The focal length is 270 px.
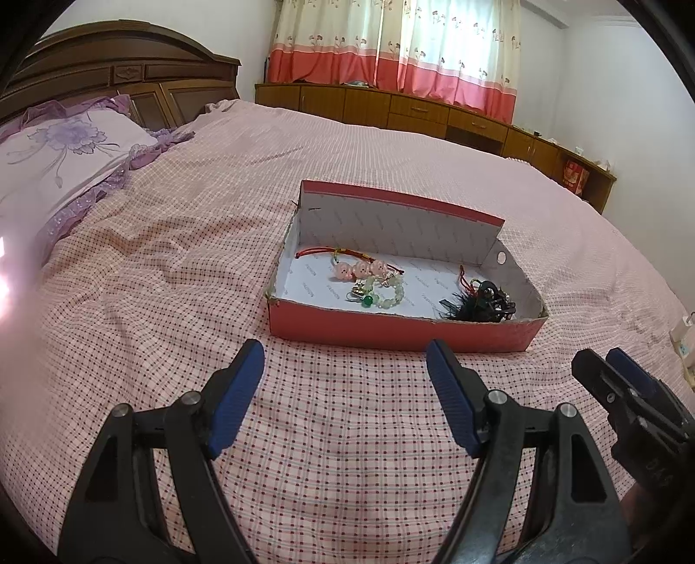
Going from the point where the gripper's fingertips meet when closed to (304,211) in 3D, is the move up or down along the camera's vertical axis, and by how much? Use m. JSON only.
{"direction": "up", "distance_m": 0.116}

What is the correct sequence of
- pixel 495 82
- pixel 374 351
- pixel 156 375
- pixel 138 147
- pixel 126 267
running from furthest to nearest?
1. pixel 495 82
2. pixel 138 147
3. pixel 126 267
4. pixel 374 351
5. pixel 156 375

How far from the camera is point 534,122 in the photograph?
1882 millimetres

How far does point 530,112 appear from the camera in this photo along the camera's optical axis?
5.986ft

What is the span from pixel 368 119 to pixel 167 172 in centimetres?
190.1

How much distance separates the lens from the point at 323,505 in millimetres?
115

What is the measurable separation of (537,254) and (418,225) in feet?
0.89

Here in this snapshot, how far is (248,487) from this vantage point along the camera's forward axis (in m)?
0.12

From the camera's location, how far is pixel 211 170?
1.677 ft

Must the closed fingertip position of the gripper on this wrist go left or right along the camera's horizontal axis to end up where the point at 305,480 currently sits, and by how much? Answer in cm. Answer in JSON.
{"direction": "left", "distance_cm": 2.3}

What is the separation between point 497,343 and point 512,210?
1.574 feet

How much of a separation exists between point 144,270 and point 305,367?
0.23 m

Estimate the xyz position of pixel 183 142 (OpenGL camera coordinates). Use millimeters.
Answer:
(-429, 363, -555)

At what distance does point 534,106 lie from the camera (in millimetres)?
1782

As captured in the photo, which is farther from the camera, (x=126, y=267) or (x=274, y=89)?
(x=274, y=89)

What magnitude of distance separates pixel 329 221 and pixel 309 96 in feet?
6.81

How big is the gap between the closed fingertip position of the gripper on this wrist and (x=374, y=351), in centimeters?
9.2

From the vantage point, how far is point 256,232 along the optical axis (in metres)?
0.34

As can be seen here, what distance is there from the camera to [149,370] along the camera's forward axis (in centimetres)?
15.4

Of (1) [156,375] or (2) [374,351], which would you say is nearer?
(1) [156,375]

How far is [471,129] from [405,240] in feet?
7.25

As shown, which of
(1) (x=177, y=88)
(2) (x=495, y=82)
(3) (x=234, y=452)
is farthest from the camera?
(2) (x=495, y=82)

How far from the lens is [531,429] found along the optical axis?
0.06 metres

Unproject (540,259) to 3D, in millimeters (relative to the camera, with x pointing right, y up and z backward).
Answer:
(351, 33, -379)

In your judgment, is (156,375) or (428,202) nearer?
(156,375)

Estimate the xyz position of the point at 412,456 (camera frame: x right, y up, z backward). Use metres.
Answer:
(0.046, -0.120, -0.145)

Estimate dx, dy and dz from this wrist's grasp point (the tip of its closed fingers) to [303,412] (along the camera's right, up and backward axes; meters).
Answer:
(-0.027, -0.059, -0.036)
